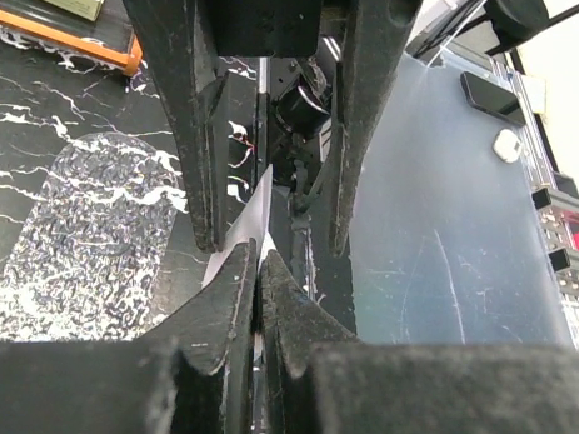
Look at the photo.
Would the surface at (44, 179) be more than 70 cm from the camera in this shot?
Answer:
No
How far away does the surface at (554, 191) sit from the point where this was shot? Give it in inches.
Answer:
32.3 in
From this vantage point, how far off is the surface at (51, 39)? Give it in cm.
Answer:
44.3 cm
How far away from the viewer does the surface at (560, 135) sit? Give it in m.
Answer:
2.047 m
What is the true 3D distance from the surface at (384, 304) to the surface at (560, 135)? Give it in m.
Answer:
1.852 m
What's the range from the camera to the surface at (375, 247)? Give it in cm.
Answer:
58.5 cm
